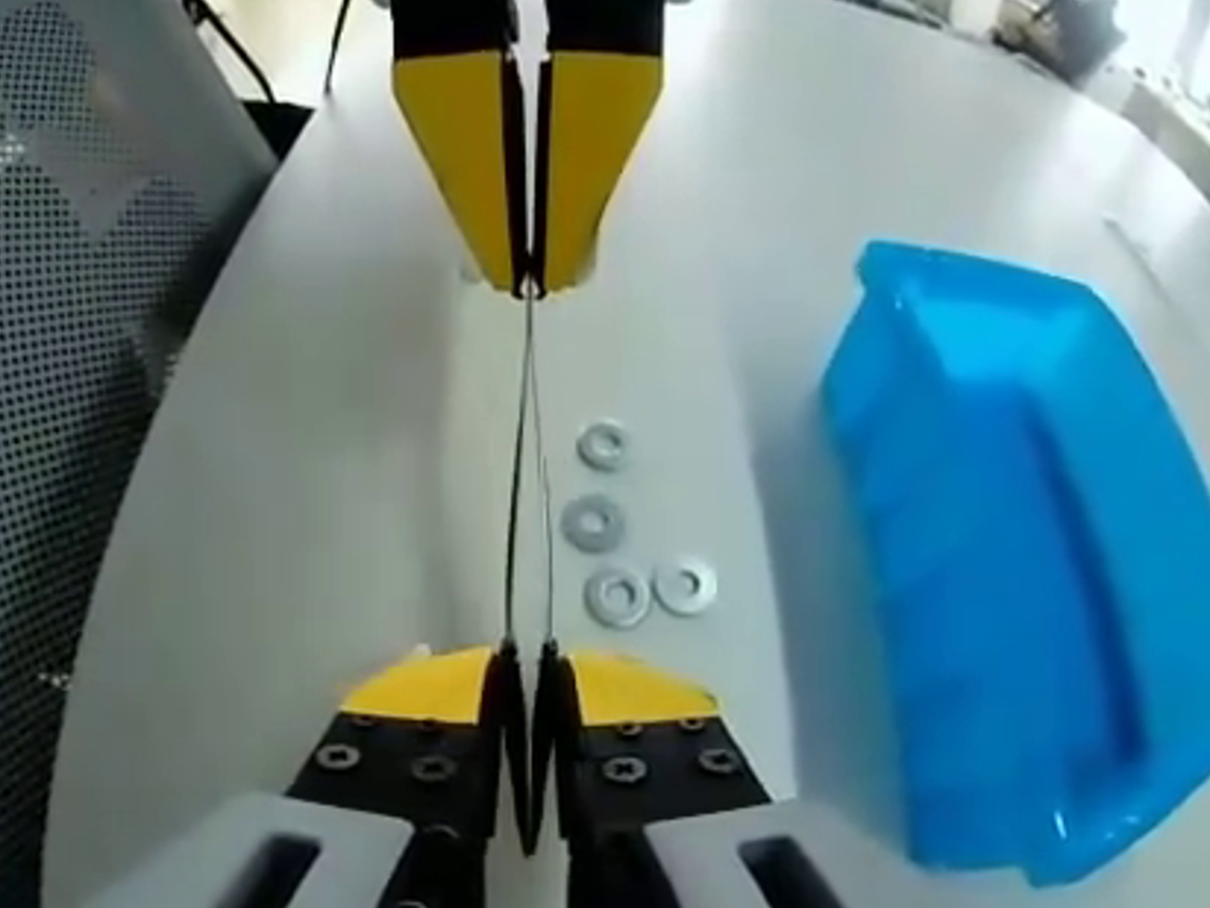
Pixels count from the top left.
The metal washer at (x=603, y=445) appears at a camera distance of 17 cm.
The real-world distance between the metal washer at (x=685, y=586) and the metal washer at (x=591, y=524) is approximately 3 cm.
